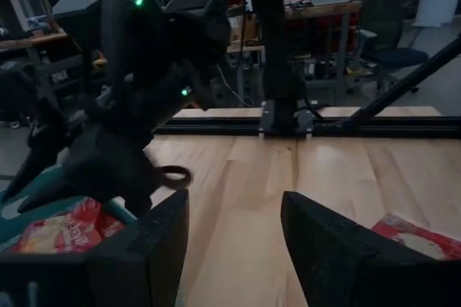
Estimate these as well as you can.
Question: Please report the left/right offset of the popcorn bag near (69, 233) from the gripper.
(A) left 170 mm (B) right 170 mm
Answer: A

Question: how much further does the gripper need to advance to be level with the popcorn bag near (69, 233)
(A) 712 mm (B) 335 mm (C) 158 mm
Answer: C

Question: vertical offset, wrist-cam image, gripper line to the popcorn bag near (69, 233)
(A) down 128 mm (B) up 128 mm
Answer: A

